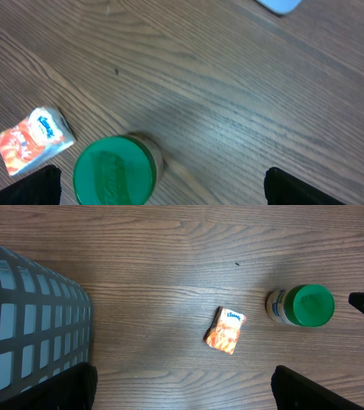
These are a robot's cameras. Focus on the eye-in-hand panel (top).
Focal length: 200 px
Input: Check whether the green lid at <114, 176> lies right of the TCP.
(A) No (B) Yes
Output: A
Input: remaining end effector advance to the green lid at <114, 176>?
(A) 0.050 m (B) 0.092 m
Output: A
